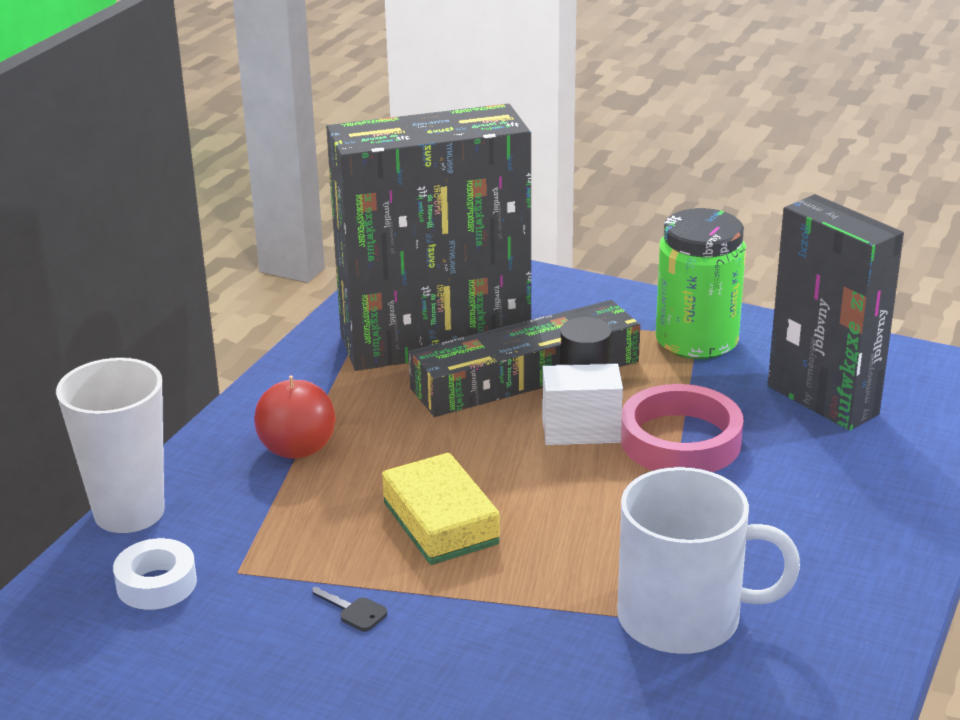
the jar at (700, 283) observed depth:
1.4 m
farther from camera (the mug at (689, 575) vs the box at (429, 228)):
The box
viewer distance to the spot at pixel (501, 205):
1.4 m
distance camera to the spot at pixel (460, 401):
1.3 m
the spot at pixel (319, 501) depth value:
1.2 m
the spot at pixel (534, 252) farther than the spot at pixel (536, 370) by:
1.4 m
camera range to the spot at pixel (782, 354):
1.4 m
